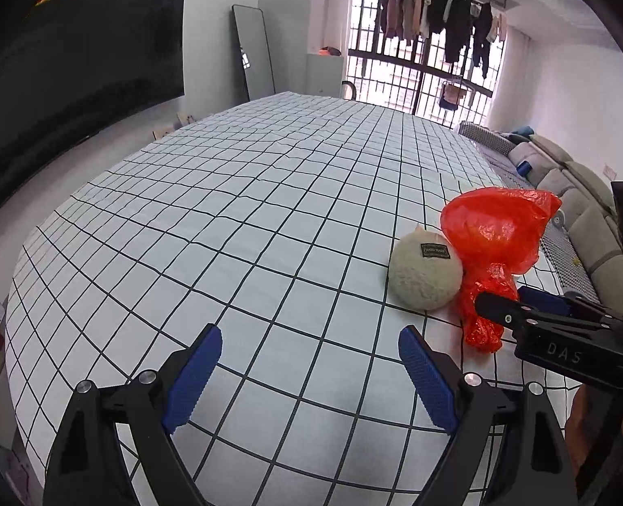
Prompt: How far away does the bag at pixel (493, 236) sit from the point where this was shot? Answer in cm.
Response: The camera is 16.0 centimetres from the bag at pixel (493, 236).

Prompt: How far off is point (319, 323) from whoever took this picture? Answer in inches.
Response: Depth: 7.1 inches.

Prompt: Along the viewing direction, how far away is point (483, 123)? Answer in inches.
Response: Close to 105.7 inches.

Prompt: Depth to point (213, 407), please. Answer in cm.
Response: That's 12.7 centimetres.

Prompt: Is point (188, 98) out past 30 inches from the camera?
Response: Yes.

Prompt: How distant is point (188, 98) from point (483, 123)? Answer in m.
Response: Around 3.771 metres.

